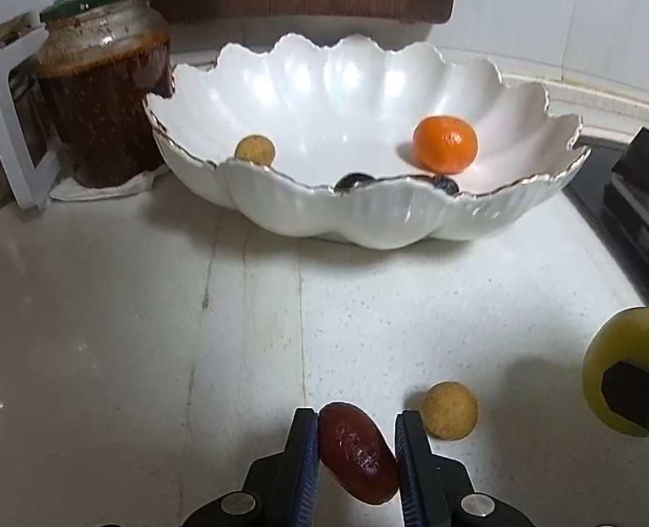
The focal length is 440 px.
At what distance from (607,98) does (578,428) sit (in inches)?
16.86

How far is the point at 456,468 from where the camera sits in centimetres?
8.4

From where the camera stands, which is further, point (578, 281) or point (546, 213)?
point (546, 213)

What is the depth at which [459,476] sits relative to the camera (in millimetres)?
81

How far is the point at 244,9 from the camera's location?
33.3 centimetres

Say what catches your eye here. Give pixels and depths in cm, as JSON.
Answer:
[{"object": "dark red date", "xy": [359, 463], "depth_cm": 10.6}, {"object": "small tan round fruit", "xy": [449, 410], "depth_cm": 15.0}, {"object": "white scalloped bowl", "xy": [362, 227], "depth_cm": 19.2}]

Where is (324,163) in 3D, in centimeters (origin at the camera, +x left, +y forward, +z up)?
(0.1, 30.7, 7.1)

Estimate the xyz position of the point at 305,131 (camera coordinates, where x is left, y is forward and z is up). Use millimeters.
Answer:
(16, 343, 107)

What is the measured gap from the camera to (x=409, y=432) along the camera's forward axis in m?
0.101

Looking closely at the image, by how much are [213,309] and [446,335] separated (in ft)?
0.375

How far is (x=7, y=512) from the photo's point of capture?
12.6 cm

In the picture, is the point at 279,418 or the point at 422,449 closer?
the point at 422,449

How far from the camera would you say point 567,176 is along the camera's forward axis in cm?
20.1

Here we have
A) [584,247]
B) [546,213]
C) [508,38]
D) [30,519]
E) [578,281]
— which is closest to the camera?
[30,519]

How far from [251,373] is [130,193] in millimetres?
183

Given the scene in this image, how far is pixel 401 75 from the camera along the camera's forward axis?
37.3 cm

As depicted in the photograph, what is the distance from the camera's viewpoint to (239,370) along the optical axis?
7.30 inches

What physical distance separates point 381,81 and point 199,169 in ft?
0.795
